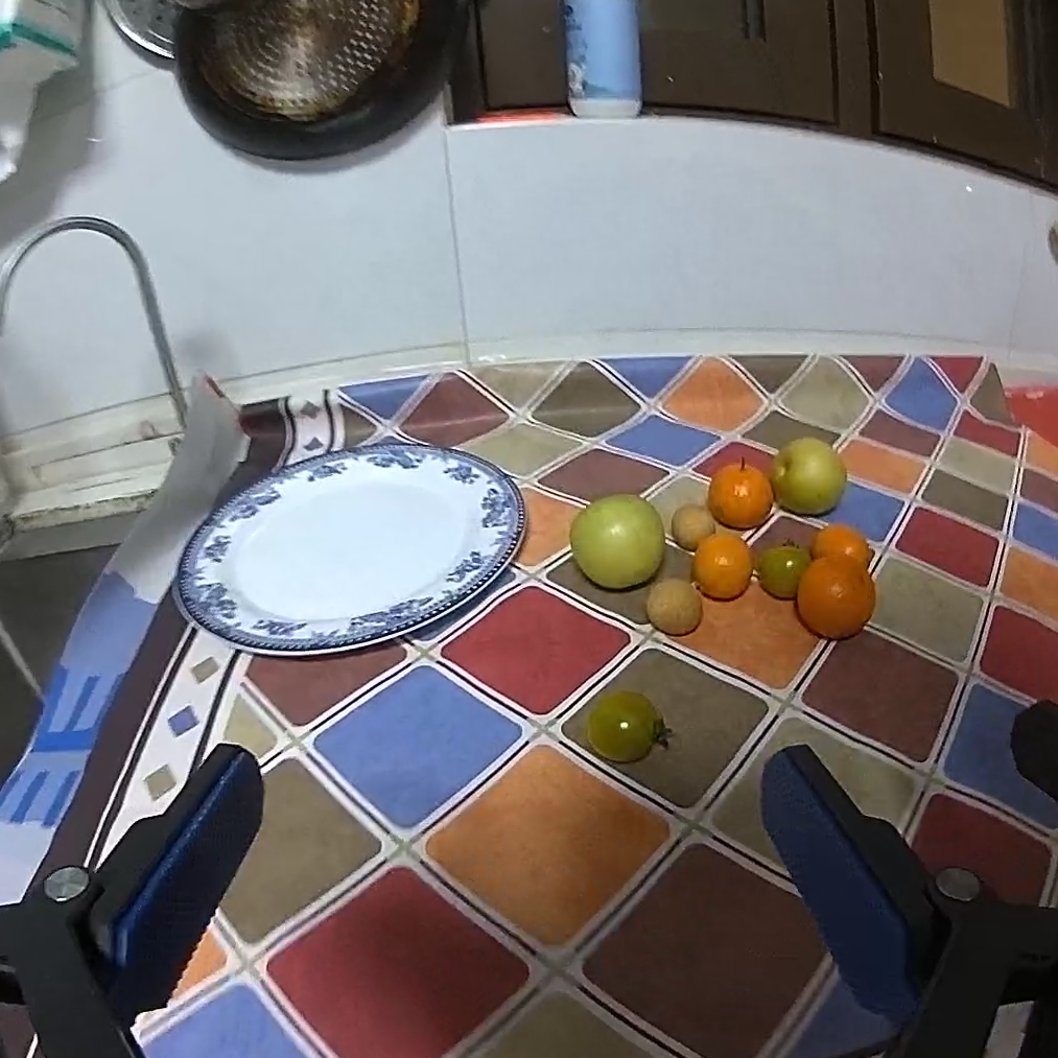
Operator: A puck slides from the blue-rimmed white plate seen at 353,547 horizontally toward the left border of the image. Will it go over the image's central vertical line?
Robot: no
Operator: If you cropped rows off the bottom of the photo one at a time, which of the lone green tomato seen at 627,725 or the soap bottle seen at 601,30 would disappear first?
Robot: the lone green tomato
